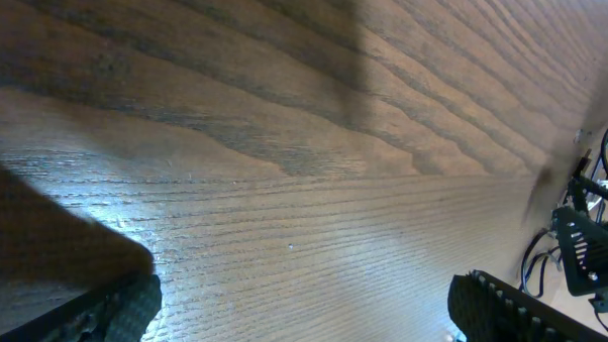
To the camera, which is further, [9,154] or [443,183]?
[443,183]

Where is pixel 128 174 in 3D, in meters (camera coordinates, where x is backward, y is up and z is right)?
(-0.083, -0.001, -0.045)

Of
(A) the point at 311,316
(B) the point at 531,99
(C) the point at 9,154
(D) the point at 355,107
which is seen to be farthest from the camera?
(B) the point at 531,99

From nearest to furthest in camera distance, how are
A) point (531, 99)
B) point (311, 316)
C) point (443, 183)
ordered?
point (311, 316)
point (443, 183)
point (531, 99)

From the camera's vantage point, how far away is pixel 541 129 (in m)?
0.278

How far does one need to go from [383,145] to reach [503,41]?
0.104m

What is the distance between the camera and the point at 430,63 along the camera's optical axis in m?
0.146

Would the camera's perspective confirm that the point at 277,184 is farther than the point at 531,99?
No

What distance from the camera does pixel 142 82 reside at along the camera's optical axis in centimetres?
7.8

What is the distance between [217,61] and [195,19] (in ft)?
0.037

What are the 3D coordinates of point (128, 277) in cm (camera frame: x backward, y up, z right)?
(-8.9, -3.0, -4.8)

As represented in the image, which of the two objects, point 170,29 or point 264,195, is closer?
point 170,29

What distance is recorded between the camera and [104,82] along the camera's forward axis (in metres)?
0.073

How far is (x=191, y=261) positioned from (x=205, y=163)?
0.033 m

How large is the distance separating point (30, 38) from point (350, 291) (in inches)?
6.38

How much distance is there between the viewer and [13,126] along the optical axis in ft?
0.216

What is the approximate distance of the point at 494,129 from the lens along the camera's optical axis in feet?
0.705

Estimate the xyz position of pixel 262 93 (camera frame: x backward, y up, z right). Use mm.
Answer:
(-99, 23, -13)

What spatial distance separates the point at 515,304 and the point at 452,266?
0.672ft

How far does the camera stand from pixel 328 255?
0.490 ft

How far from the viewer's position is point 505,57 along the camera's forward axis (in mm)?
189

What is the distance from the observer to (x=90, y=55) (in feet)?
0.228

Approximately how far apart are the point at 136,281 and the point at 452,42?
0.159 metres
